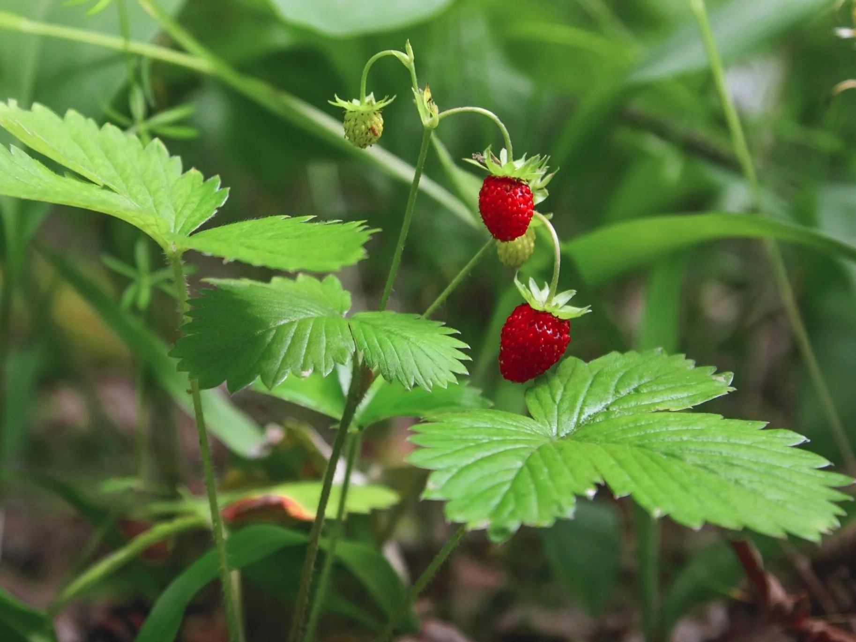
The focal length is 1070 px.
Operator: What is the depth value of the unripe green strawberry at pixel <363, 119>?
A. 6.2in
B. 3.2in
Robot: A.
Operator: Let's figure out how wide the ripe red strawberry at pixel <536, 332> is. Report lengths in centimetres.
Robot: 1.0cm
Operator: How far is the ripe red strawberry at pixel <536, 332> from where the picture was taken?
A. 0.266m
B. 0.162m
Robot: B.
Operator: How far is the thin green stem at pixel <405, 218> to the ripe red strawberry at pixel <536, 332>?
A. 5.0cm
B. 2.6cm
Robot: B.
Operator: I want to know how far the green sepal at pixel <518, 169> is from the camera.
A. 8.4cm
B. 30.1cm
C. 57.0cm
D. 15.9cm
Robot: D.
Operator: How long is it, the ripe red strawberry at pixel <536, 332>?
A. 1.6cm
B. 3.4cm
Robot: A.
